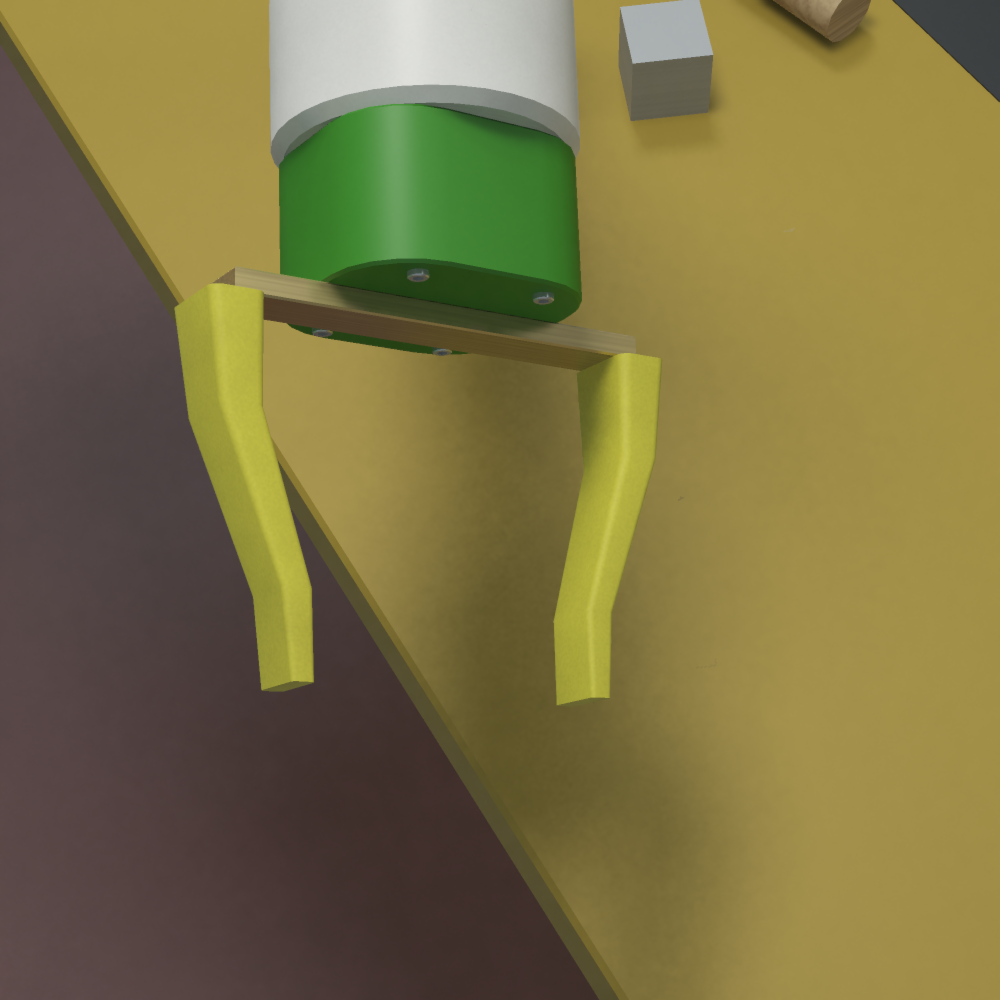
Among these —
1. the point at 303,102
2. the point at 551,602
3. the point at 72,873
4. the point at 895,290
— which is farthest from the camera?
the point at 72,873

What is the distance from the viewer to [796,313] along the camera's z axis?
71.0 cm

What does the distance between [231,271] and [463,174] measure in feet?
0.19

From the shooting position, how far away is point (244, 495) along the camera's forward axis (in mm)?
434

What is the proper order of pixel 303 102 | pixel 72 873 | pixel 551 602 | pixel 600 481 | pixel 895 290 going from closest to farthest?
pixel 303 102
pixel 600 481
pixel 551 602
pixel 895 290
pixel 72 873

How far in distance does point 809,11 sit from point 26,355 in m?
1.13

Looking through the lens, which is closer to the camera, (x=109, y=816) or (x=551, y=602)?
(x=551, y=602)

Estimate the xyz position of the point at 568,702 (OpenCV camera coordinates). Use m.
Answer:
(0.016, 0.048, 0.478)

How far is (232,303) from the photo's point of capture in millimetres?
435

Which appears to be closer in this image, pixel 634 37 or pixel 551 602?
pixel 551 602

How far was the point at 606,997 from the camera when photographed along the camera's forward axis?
59.2cm

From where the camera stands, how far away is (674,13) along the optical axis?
751 mm

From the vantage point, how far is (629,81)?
75.2 cm

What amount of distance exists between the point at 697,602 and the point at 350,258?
23.8 centimetres

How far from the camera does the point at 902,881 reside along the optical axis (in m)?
0.59

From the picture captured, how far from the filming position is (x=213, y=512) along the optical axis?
1668mm

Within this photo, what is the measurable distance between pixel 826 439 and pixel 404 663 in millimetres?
163

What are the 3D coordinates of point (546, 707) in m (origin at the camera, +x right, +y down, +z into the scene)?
(0.014, 0.065, 0.627)

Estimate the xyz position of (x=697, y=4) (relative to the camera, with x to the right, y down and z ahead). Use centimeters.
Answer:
(7.4, -18.6, 75.4)

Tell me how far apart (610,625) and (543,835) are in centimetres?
14.5

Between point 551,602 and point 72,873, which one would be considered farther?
point 72,873

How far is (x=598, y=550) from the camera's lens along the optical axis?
48.1 cm
